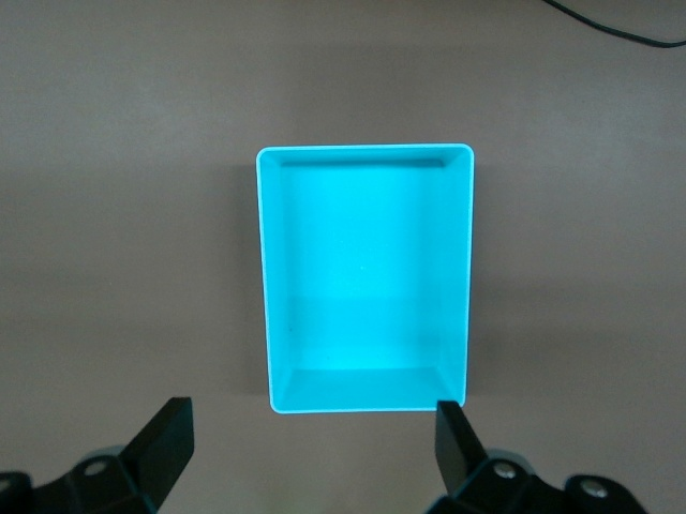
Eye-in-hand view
For alignment with the turquoise bin @ (x=366, y=225), would you move the gripper left or right?
Right.
What advance is still needed to bring the fingertips level with the turquoise bin @ (x=366, y=225)? No need to be exact. Say it as you would aloud.
Forty-one centimetres.
